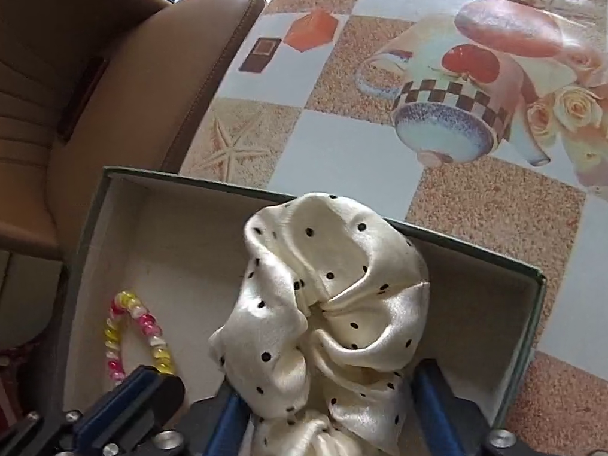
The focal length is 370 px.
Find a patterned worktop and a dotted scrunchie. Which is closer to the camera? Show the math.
Patterned worktop: at (462, 203), depth: about 13.4 cm
Dotted scrunchie: at (331, 311), depth: about 10.3 cm
Depths: 10.3 < 13.4
Answer: dotted scrunchie
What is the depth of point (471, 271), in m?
0.118
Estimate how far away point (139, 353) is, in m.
0.184
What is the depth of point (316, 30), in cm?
16.8
